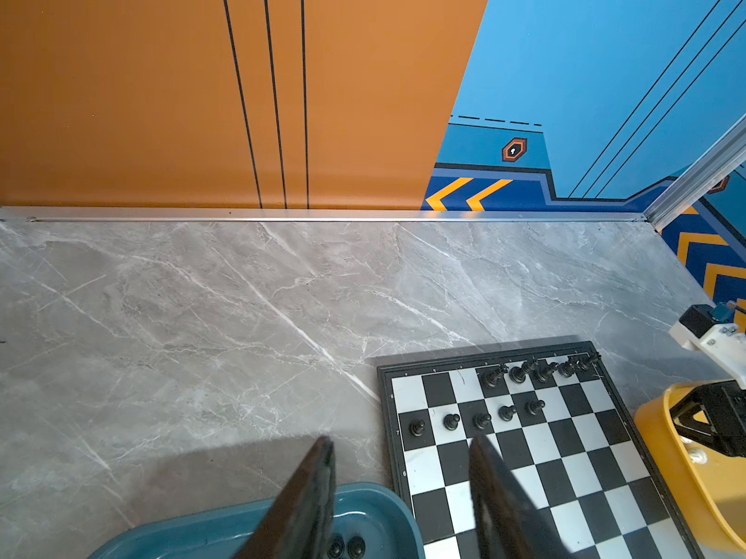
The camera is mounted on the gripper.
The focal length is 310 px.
How much up or down, in tool terms, separates the jaws' aim from the chessboard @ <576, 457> (inches)? down 9.7
Check whether the black pawn @ <483, 418> sits less than 6 in away from the jaw tips. (yes/no) no
Looking down from my wrist, is the dark teal plastic tray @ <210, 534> off to my left? (yes/no) yes
How big is the sideways gap from the hand to the chessboard, and which way (inches)? right 7.9
Up or down relative to the camera picture to get the arm pointing at the dark teal plastic tray? down
Question for the scene: gripper goes 5 in ahead in its facing direction — is the chessboard still beyond it? (yes/no) yes
